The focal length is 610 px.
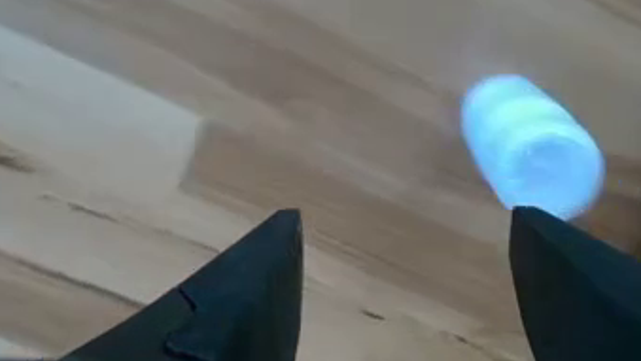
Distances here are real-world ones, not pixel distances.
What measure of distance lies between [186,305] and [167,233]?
0.631 feet

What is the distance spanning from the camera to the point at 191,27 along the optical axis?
227 millimetres

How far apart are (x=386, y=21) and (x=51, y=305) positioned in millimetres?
186

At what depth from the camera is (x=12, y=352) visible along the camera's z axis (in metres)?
0.283

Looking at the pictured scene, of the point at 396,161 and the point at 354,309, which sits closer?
the point at 396,161

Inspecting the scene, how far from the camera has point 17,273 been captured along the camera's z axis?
0.881 feet

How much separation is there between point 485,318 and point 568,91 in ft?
0.339

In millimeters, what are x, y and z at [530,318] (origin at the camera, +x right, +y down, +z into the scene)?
(33, 22, 97)

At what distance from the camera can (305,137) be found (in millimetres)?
240

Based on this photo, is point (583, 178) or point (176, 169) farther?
point (176, 169)

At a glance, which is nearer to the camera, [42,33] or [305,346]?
[42,33]

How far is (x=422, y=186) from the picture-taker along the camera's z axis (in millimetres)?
245

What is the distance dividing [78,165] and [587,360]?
0.710 ft

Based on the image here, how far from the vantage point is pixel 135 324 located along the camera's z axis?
6.8cm

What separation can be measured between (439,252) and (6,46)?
0.615ft

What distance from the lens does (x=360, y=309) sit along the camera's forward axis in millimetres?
267

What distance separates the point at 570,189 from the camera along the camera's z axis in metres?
0.177

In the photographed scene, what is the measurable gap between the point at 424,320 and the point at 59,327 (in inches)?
6.22

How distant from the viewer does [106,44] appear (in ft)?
0.757

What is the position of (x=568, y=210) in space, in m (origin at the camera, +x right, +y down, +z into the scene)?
(0.074, 0.009, 0.180)

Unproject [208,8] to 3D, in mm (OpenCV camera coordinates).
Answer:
(-41, -64, 224)

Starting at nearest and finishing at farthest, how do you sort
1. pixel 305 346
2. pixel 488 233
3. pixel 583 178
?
pixel 583 178 < pixel 488 233 < pixel 305 346

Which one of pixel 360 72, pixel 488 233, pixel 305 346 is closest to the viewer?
pixel 360 72
